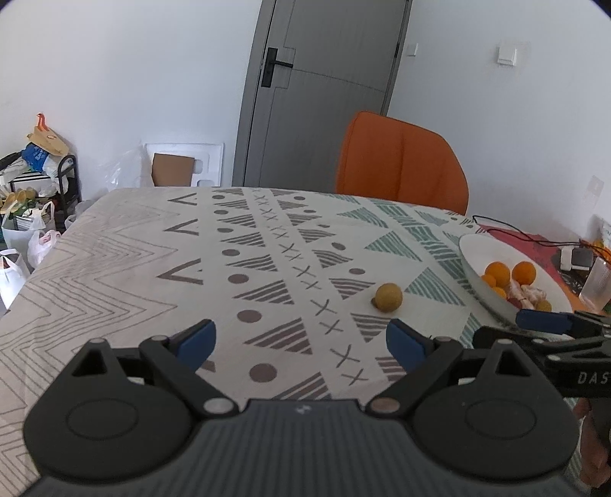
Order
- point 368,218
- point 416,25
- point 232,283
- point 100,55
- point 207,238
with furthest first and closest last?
1. point 416,25
2. point 100,55
3. point 368,218
4. point 207,238
5. point 232,283

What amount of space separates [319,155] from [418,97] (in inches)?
27.34

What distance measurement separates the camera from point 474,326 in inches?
9.90

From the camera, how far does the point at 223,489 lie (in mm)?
35

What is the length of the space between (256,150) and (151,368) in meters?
1.600

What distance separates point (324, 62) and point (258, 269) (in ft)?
5.045

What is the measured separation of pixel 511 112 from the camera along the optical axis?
772 mm

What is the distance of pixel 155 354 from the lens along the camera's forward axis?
0.258ft

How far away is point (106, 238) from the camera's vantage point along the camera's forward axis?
0.846ft

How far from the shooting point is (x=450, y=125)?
110.4cm

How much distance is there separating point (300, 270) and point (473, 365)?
0.206 m

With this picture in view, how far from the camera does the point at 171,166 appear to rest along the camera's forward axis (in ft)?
4.573

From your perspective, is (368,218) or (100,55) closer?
(368,218)

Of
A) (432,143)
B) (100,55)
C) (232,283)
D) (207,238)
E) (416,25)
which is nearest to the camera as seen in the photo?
(232,283)

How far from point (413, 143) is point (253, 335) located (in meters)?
0.789

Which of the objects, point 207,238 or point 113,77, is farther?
point 113,77

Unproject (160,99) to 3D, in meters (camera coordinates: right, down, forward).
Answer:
(-0.761, -0.831, 1.216)

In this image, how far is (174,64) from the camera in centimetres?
113.2

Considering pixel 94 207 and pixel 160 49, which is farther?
pixel 160 49

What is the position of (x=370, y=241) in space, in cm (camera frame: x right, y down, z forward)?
(8.8, -1.7, 35.8)

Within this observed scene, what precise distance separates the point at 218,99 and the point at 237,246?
137.0 cm

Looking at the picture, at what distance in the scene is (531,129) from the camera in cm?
69.8

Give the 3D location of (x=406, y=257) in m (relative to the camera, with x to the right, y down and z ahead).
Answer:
(0.131, 0.003, 0.341)
